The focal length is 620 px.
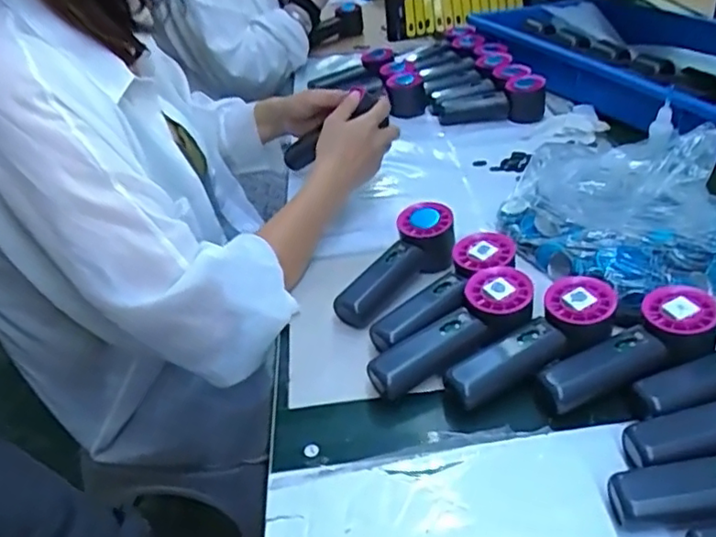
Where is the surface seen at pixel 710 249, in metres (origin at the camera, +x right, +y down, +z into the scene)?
(0.339, -0.018, 0.581)

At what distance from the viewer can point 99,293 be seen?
0.537 m

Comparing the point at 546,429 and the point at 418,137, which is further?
the point at 418,137

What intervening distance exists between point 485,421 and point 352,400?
110 millimetres

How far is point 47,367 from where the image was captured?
27.72 inches

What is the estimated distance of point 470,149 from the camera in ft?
2.870

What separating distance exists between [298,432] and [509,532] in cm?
17.5

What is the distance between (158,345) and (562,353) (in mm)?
355

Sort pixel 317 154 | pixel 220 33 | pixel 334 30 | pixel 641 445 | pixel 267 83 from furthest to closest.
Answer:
pixel 334 30 → pixel 267 83 → pixel 220 33 → pixel 317 154 → pixel 641 445

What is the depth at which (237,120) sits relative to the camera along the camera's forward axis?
2.863 feet

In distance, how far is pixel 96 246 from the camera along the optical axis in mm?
525

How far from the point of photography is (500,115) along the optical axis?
0.941 m

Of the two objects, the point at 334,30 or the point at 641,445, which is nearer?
the point at 641,445

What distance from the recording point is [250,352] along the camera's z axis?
0.587 m

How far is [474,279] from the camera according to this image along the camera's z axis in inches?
21.43

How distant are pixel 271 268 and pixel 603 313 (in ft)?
0.979

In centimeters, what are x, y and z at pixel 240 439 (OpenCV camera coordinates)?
(-14.3, 21.0, 77.5)

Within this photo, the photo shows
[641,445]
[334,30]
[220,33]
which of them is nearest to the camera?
[641,445]

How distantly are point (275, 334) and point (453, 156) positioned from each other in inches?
15.55

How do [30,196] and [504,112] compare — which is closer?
[30,196]

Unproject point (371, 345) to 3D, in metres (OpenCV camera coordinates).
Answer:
(0.013, 0.068, 0.552)

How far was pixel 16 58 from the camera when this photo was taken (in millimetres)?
502

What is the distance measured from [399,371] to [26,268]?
349mm
